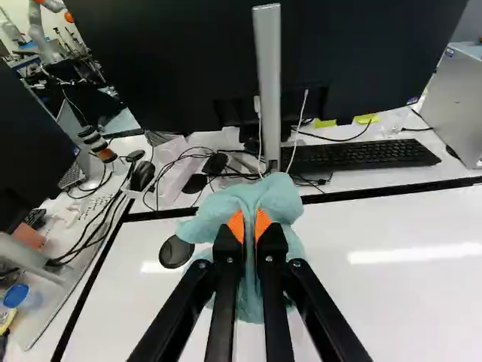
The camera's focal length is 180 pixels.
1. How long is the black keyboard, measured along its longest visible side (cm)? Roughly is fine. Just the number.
39
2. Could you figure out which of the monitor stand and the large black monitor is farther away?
large black monitor
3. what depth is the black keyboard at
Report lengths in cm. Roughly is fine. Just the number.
52
